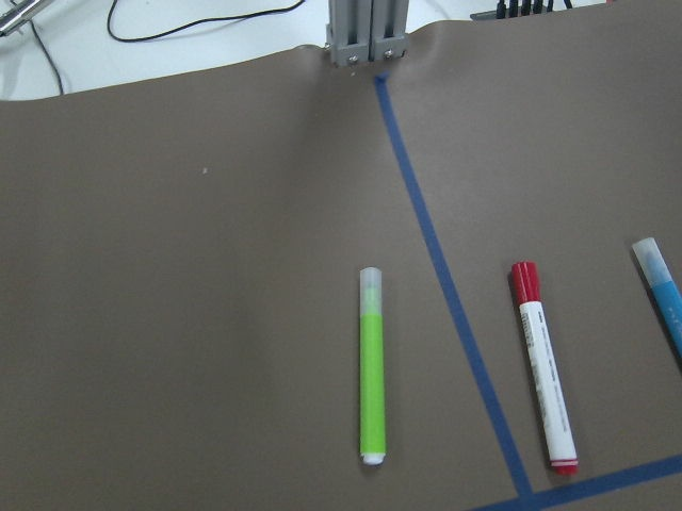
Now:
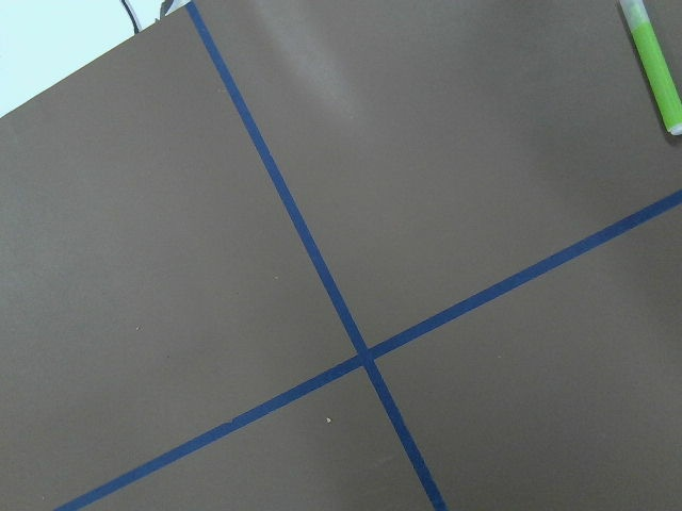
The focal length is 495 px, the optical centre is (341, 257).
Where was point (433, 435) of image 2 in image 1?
out of view
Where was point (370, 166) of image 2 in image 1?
[7, 384]
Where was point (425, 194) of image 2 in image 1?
[52, 445]
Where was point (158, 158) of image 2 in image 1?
out of view
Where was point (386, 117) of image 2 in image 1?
[57, 327]
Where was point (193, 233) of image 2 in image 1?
out of view
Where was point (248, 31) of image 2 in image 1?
out of view
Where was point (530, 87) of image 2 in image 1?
[231, 346]
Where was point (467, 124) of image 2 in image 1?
[143, 367]
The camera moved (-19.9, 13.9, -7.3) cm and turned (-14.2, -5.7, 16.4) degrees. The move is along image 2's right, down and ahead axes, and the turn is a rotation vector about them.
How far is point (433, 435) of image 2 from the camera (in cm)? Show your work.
Same point in image 1: out of view, so can't triangulate
Depth by eye ≈ 40.9 cm
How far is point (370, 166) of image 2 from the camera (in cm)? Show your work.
Same point in image 1: (7, 384)
Lens distortion: small
Without the rotation = (7, 384) rotated by (14.2, 5.7, -16.4) degrees = (115, 329)
Shift in x = 115 - 370 = -255 px
Pixels from centre = 115 - 341 = -226 px
Depth = (focal length · move right - pixels from centre · move ahead) / shift = (495 · (-19.9) - (-226) · (-7.3)) / (-255) = (-9850.5 - 1649.8) / (-255) = -11500.3 / (-255) = 45.1 cm
